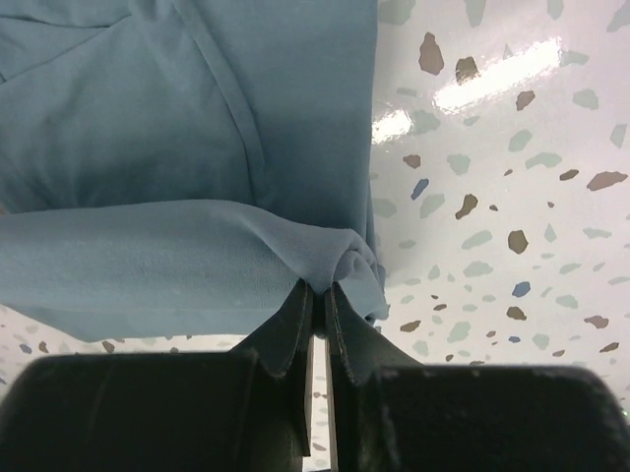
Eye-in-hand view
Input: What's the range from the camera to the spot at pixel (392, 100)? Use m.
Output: Close to 0.216m.
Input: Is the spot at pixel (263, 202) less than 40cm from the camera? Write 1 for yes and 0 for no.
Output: 1
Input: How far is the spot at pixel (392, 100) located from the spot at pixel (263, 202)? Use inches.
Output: Best guess: 3.8in.
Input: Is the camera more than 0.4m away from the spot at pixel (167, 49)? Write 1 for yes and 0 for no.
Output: 0
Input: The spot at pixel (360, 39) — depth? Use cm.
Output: 19.2cm.
